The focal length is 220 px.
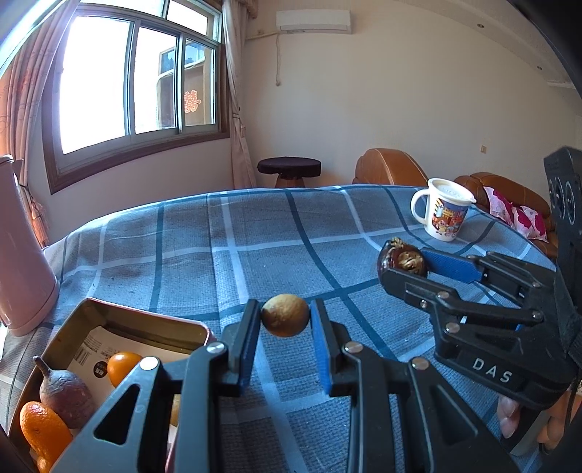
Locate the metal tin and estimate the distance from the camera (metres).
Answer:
(153,322), 0.156 metres

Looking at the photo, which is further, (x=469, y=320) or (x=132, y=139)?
(x=132, y=139)

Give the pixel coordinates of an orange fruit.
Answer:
[122, 366]

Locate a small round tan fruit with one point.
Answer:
(284, 315)

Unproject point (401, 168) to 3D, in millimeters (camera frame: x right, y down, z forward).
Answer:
(700, -484, 1137)

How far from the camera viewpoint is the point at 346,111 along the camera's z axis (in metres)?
1.928

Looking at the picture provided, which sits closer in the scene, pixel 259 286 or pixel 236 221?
pixel 259 286

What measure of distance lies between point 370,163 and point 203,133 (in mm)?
1408

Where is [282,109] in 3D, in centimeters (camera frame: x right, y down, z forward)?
(-1.7, -150.4, 205.7)

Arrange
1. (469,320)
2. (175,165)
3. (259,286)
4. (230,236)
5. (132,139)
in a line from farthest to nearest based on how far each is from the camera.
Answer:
(175,165) > (132,139) > (230,236) > (259,286) > (469,320)

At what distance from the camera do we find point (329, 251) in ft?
1.014

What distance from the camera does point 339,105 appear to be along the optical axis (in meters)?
1.913

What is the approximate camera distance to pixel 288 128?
7.078ft

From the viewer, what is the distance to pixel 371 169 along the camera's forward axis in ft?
4.689

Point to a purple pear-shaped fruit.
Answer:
[67,398]

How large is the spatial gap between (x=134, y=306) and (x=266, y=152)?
2413 millimetres

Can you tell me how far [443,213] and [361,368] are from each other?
0.373 m

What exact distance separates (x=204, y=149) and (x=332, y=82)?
1.479 m

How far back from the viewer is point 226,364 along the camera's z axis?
74 millimetres

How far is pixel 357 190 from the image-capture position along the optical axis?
38.5 centimetres

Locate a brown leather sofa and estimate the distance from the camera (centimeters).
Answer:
[393, 171], 113.3 centimeters

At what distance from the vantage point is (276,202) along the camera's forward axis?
13.61 inches
